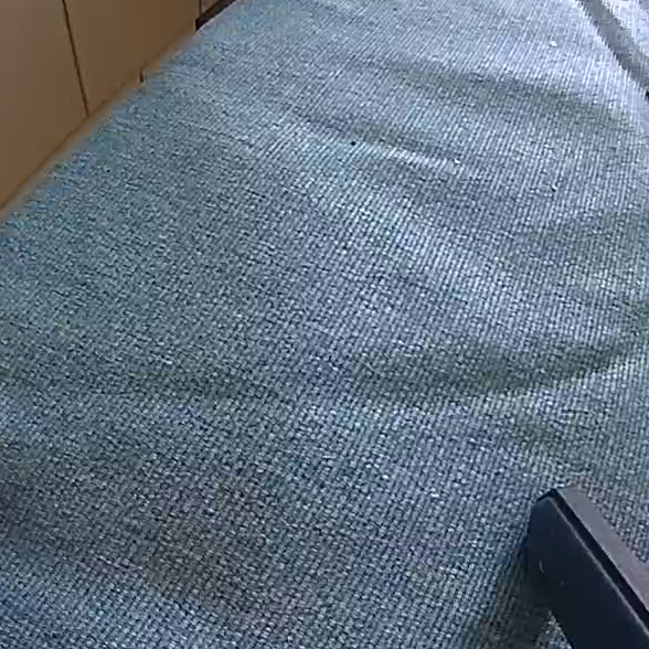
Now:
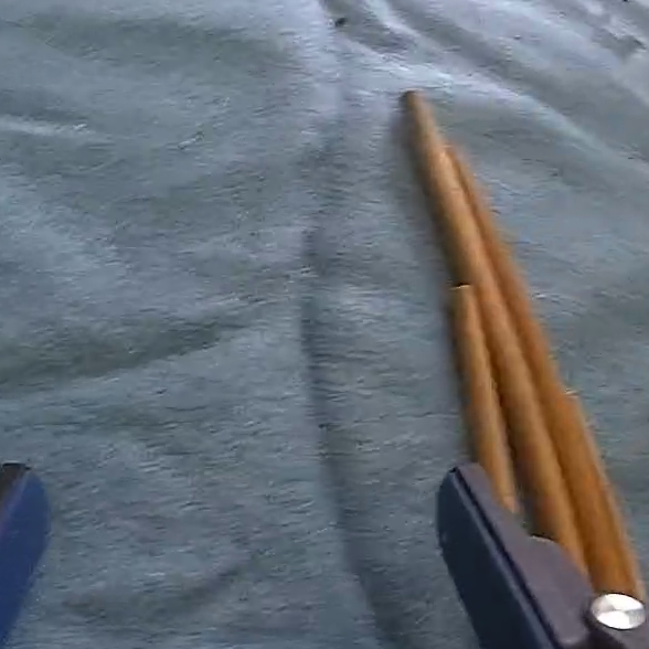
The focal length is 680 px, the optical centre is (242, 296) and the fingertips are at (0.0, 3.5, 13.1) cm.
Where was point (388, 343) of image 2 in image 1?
out of view
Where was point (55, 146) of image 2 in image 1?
[435, 176]
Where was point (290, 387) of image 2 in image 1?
out of view
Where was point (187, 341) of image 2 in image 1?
[584, 365]
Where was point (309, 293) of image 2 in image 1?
out of view
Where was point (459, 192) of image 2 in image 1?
out of view
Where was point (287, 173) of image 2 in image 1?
[642, 221]
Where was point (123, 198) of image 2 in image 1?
[508, 230]
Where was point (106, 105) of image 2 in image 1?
[475, 145]
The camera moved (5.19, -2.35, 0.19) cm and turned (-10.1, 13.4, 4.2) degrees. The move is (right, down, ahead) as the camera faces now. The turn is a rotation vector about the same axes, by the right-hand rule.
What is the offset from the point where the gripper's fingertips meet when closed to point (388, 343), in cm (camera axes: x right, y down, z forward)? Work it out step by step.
Match in image 1: out of view, so can't triangulate
Depth ≈ 14.8 cm
Right of the camera = (x - centre x) · depth / focal length = (388 - 242) · 14.8 / 680 = 3.2 cm
Down from the camera = (y - centre y) · depth / focal length = (343 - 296) · 14.8 / 680 = 1.0 cm
Offset = (right, down, depth) - fingertips = (3.2, 1.0, 14.8) - (0.0, 3.5, 13.1) = (3.2, -2.5, 1.7) cm
Would closing now pinch that exact spot? no
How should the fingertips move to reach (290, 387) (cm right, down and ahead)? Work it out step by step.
Match in image 1: out of view, so can't triangulate
Depth ≈ 14.1 cm
Right of the camera = (x - centre x) · depth / focal length = (290 - 242) · 14.1 / 680 = 1.0 cm
Down from the camera = (y - centre y) · depth / focal length = (387 - 296) · 14.1 / 680 = 1.9 cm
Offset = (right, down, depth) - fingertips = (1.0, 1.9, 14.1) - (0.0, 3.5, 13.1) = (1.0, -1.6, 1.0) cm
Would closing now pinch that exact spot? maybe
